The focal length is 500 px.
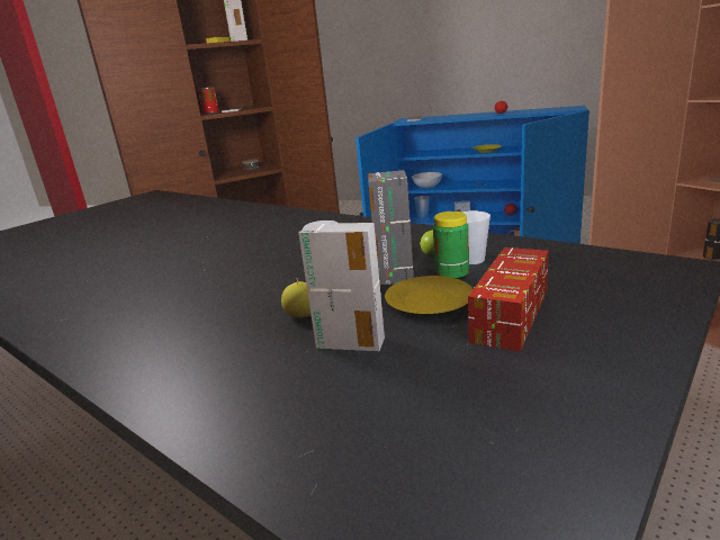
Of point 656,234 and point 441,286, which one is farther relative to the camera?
point 656,234

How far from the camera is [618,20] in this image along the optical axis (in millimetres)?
1441

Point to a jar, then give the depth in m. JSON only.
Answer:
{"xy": [451, 244], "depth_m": 0.908}

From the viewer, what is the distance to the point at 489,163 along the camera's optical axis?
264.8 cm

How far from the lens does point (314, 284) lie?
2.339ft

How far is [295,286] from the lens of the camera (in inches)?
32.96

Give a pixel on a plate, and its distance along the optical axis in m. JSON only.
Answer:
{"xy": [429, 295], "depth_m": 0.879}

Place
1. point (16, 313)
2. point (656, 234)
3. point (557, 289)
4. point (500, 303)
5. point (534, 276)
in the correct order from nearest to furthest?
point (500, 303) → point (534, 276) → point (557, 289) → point (16, 313) → point (656, 234)

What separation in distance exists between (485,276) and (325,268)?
24.3 centimetres

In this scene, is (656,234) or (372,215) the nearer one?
(372,215)

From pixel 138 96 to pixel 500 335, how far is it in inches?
73.73

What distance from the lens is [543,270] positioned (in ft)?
2.63

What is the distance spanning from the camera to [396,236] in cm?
91.3

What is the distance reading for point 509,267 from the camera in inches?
30.61

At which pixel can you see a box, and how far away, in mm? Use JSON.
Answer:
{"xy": [392, 225], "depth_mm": 905}

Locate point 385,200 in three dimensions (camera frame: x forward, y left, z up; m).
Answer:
(0.888, -0.045, 0.122)

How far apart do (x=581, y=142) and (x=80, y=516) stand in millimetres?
2305

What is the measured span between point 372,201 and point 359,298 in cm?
24.6

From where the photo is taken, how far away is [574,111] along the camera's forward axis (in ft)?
7.41

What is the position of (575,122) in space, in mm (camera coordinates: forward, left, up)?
(2193, -941, 646)
